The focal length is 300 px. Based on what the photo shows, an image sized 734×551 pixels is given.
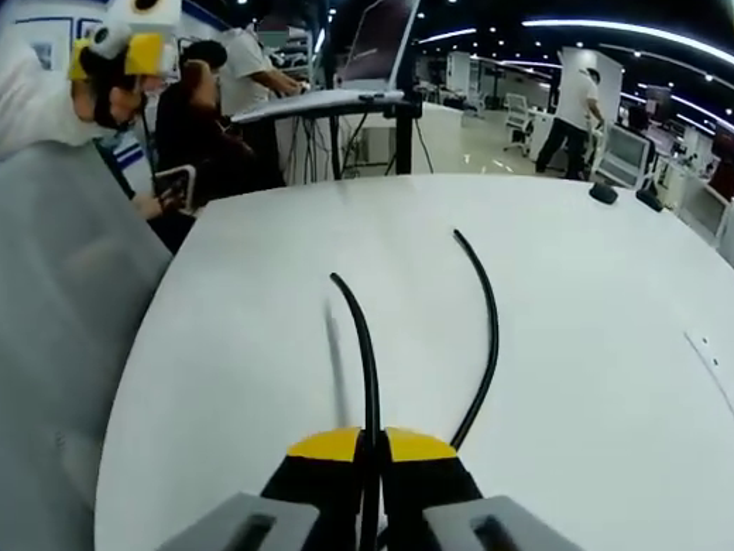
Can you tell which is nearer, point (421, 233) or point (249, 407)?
point (249, 407)

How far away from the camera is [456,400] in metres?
0.169

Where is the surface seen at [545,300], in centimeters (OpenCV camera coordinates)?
(16.6, 2.1, 24.1)

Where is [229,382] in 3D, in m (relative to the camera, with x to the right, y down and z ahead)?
(-0.098, 0.073, 0.184)

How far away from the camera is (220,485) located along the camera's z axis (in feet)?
0.406

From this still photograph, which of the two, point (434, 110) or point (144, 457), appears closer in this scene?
point (144, 457)

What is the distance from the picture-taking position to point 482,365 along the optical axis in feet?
0.623

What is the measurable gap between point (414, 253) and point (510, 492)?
236 millimetres

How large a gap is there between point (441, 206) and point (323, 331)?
260 mm

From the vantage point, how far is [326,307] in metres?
0.243

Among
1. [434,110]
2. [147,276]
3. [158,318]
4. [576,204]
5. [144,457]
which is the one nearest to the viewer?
[144,457]

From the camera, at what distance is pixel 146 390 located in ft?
0.563

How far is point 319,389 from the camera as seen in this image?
7.10 inches

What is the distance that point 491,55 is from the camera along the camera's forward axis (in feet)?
14.346

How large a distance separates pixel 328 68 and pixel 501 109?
5.332 metres

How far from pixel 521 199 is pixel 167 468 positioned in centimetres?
54.7

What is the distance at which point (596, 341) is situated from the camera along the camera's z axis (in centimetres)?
19.6
